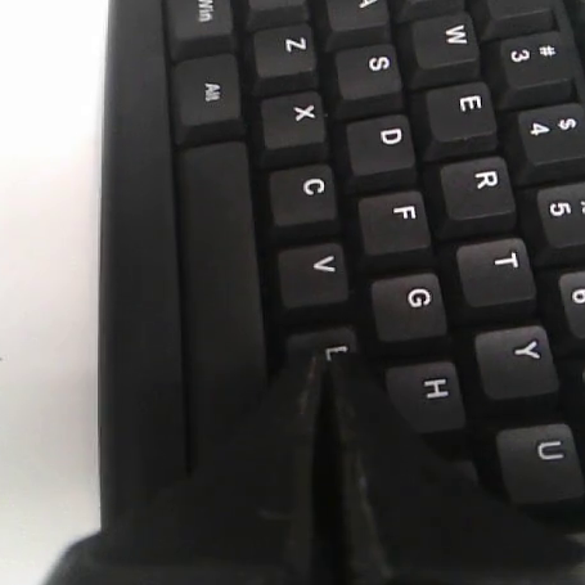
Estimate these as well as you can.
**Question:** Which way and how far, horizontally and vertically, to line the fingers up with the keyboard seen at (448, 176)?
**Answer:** Right: 2.8 cm, then up: 4.1 cm

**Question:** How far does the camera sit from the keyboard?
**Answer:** Approx. 13.9 cm

